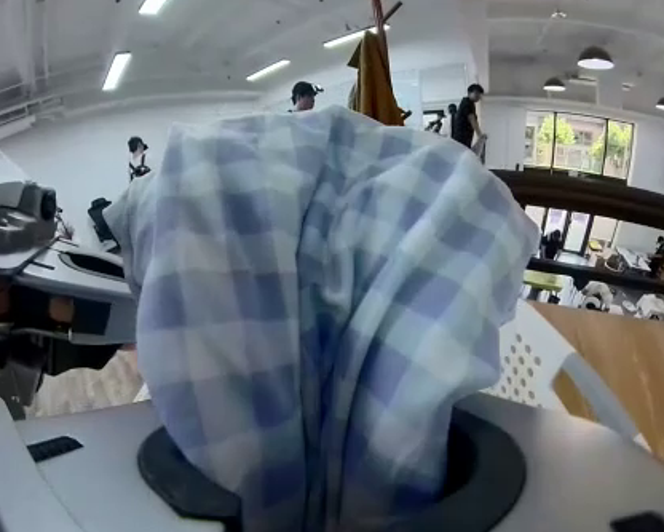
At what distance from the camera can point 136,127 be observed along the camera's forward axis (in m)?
3.119

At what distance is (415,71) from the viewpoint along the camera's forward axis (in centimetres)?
350.4

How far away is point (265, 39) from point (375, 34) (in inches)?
176.86

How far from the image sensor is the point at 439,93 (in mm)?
3589

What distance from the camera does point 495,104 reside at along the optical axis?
4206 millimetres

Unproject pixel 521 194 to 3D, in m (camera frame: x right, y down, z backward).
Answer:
(0.446, -0.166, -0.466)

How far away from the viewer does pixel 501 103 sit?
411.0 cm

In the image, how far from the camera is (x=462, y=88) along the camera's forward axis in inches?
132.35

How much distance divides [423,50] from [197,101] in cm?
438.5

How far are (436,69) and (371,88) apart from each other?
4.424m

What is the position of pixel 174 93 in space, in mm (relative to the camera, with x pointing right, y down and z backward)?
(-2978, -3224, -3441)

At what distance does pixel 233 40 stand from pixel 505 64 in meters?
5.524

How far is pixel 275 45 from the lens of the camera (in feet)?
11.325

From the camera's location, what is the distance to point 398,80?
3745 millimetres

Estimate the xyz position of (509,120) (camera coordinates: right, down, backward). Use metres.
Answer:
(4.104, -3.310, -4.240)

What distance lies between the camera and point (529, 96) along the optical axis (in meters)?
3.722
